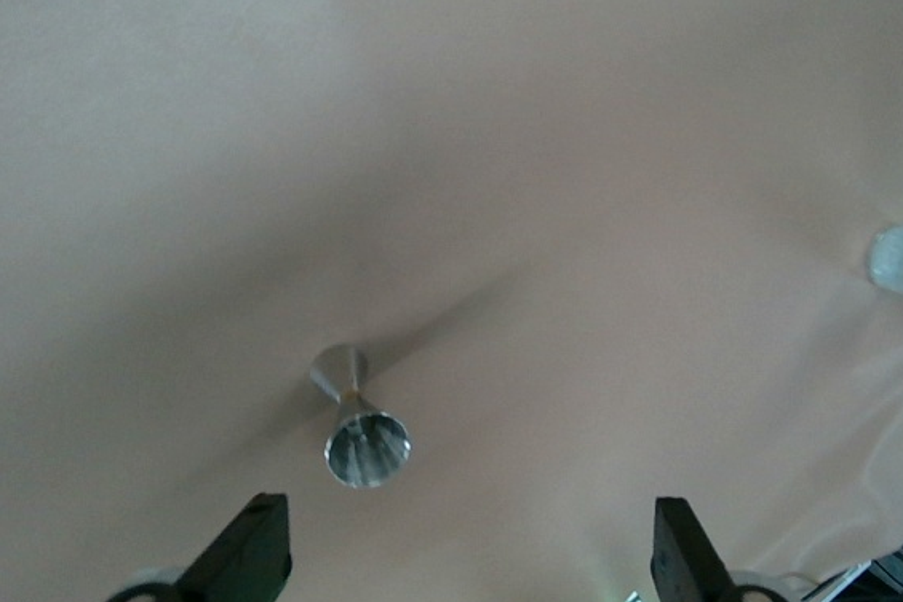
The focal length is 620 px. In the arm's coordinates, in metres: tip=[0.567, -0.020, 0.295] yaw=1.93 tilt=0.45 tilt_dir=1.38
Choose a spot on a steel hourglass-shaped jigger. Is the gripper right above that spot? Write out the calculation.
Steel hourglass-shaped jigger: at (368, 449)
Going straight down, the gripper lands at: (331, 239)
Offset right in the image ≈ -0.003 m
Offset up in the image ≈ -0.101 m
Image right, in the arm's axes = (cos(yaw), sin(yaw)) = (cos(1.93), sin(1.93)) = (-0.352, 0.936)
Image up, in the arm's axes = (-sin(yaw), cos(yaw)) = (-0.936, -0.352)
Move = offset right × image right + offset up × image up = -0.003 × (-0.352, 0.936) + (-0.101) × (-0.936, -0.352) = (0.096, 0.033) m
New position = tip + move = (0.567, -0.020) + (0.096, 0.033) = (0.663, 0.013) m
Distance to move = √(0.096² + 0.033²) = 0.102 m
Lined up (within 0.02 m)? 0.102 ≥ 0.02, so no
